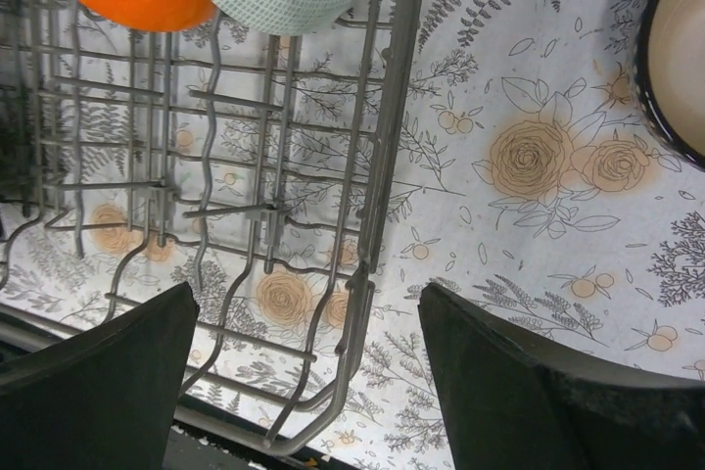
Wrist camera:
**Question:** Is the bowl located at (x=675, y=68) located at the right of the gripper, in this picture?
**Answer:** yes

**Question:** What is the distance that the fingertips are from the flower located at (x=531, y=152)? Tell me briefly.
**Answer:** The gap from the gripper tips to the flower located at (x=531, y=152) is around 156 mm.

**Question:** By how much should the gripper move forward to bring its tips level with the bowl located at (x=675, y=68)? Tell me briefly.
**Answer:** To be level with the bowl located at (x=675, y=68), the gripper must still advance 107 mm.

